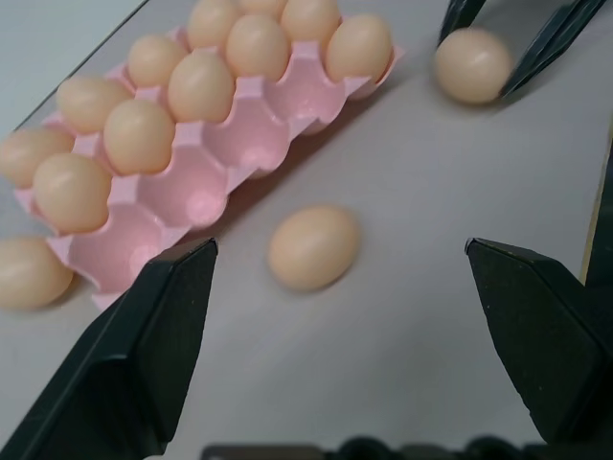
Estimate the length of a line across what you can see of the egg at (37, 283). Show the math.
Actual span ≈ 3.7 cm
Opposite edges: (37, 237), (37, 309)
Apparent span = 309 - 237 = 72 px
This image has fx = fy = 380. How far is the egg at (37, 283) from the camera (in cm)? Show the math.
Depth = focal length · actual span / apparent span = 380 · 3.7 / 72 = 19.5 cm
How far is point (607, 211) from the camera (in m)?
0.191
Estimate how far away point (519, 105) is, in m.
0.226
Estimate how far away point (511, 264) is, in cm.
8.3
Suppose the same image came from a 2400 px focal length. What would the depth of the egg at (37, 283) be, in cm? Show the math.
Depth = focal length · actual span / apparent span = 2400 · 3.7 / 72 = 123.3 cm
